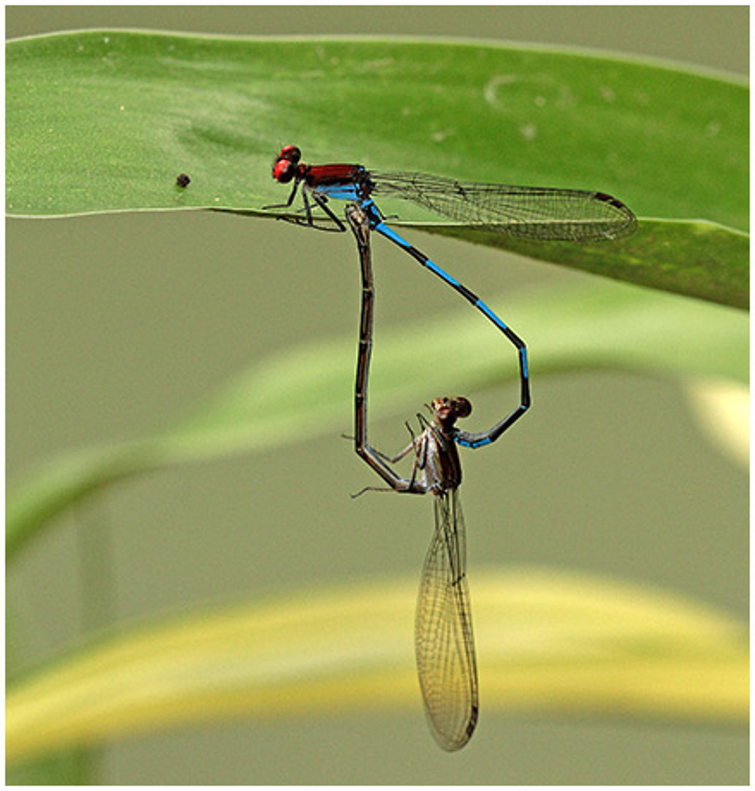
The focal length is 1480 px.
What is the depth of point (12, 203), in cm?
9.2
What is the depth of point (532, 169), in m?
0.118
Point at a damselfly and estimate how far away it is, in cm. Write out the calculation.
Location: (449, 525)
Edges: (362, 210), (465, 741)
Span in pixels = √((465 − 362)² + (741 − 210)²) = 541 px
True span ≈ 4.5 cm
Distance from the camera = focal length × true span / span in pixels = 1480 × 4.5 / 541 = 12.3 cm
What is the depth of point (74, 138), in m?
0.100
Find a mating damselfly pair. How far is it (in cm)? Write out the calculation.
Location: (442, 430)
Edges: (437, 177), (448, 745)
Span in pixels = √((448 − 437)² + (745 − 177)²) = 568 px
True span ≈ 4.4 cm
Distance from the camera = focal length × true span / span in pixels = 1480 × 4.4 / 568 = 11.5 cm
